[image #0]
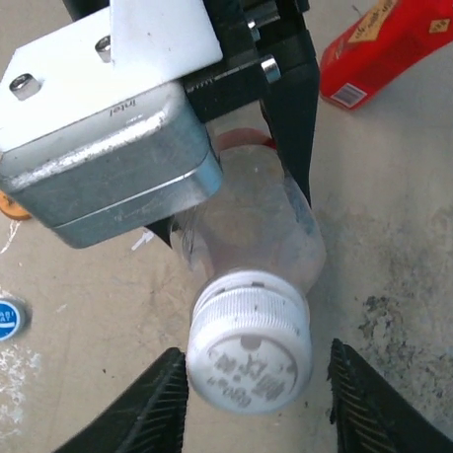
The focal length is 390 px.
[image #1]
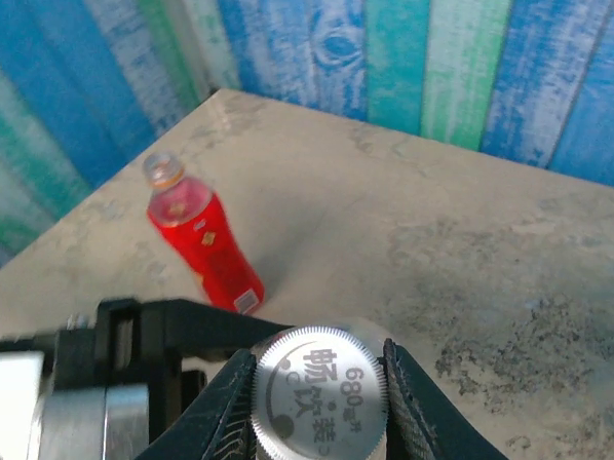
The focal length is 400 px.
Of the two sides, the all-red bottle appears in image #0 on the right.
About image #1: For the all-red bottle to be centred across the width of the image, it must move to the right.
